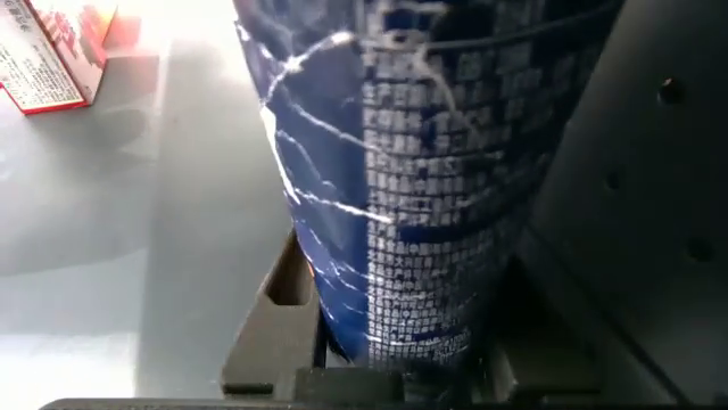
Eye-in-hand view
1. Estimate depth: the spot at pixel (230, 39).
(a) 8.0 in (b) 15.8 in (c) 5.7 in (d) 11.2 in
b
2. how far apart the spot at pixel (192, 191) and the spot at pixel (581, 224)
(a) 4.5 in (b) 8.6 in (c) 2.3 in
b
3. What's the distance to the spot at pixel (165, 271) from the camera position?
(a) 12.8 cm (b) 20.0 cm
b
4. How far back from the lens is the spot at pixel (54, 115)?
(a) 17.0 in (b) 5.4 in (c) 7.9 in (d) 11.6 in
d
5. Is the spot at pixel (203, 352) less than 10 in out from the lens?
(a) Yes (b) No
a
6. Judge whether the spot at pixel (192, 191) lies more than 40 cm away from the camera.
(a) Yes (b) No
b
